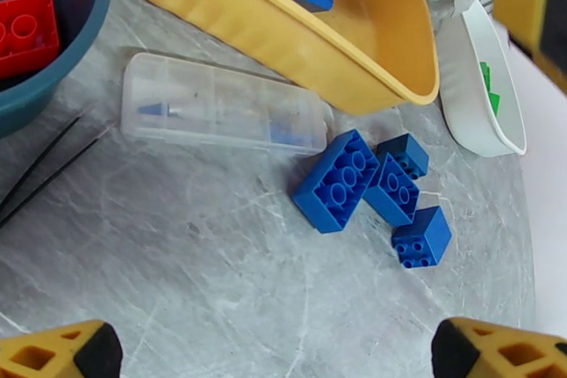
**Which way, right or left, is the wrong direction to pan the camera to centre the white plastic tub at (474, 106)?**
left

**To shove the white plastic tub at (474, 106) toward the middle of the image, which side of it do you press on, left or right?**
right

